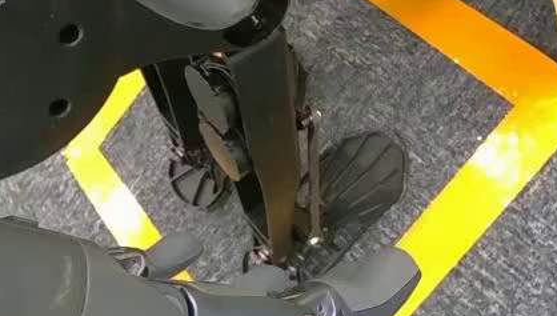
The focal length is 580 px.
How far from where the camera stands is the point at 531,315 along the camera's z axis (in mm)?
570

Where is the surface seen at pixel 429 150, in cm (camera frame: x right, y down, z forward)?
(17.1, -1.0, 65.7)

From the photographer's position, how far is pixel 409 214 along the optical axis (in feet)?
2.14

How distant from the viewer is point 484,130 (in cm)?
63.2

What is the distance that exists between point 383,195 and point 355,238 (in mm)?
59

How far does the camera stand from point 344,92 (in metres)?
0.73

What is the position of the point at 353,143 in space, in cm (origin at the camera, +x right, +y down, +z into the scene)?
(9.0, -1.8, 69.4)

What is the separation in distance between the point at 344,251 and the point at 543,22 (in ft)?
1.10

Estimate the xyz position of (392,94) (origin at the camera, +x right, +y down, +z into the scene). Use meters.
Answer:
(0.137, -0.078, 0.694)

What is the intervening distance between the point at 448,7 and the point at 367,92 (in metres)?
0.14

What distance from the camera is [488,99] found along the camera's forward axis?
0.64 m

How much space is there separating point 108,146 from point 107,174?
0.05m

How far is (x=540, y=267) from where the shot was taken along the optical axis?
0.58m

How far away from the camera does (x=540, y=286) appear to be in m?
0.57

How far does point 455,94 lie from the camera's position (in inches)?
25.81

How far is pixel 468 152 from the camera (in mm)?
634

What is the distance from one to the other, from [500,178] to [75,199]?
64.5 cm

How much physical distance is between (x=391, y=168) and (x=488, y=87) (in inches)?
5.51
